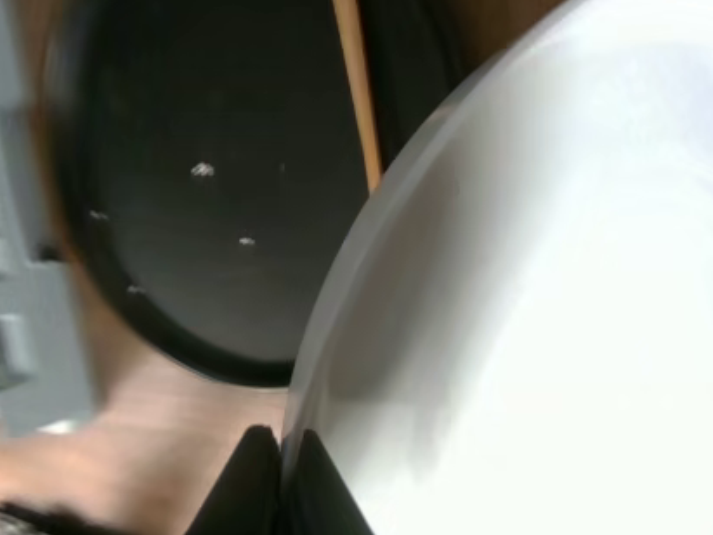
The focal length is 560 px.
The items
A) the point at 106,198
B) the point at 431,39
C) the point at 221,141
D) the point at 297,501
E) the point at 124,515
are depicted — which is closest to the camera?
the point at 297,501

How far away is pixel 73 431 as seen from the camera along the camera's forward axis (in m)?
0.575

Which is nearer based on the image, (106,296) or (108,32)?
(108,32)

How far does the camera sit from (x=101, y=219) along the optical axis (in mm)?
477

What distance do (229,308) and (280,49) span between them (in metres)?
0.198

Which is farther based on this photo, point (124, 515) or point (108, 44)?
point (124, 515)

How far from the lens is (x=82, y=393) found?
532 mm

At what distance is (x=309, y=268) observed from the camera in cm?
39.8

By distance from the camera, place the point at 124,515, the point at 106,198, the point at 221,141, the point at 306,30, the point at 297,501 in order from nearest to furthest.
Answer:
the point at 297,501 < the point at 306,30 < the point at 221,141 < the point at 106,198 < the point at 124,515

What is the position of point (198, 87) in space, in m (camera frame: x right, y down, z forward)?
(-0.116, -0.133, 0.400)

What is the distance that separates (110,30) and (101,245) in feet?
0.606

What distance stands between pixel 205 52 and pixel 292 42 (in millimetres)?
73

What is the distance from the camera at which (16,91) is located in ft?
1.560

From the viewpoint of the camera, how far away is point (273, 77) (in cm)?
37.3

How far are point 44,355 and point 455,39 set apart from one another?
0.443 m

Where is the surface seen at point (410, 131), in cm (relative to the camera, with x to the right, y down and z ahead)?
(3.1, -8.2, 34.3)

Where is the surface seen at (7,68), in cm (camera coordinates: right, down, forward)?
(-31.8, -18.2, 46.8)

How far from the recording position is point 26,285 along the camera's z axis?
0.484 metres

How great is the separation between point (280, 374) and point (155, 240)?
6.08 inches

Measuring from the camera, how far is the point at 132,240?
46.7cm

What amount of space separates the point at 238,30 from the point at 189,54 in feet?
0.152

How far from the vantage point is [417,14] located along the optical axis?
322 mm

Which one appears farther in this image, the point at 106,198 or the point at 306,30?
the point at 106,198
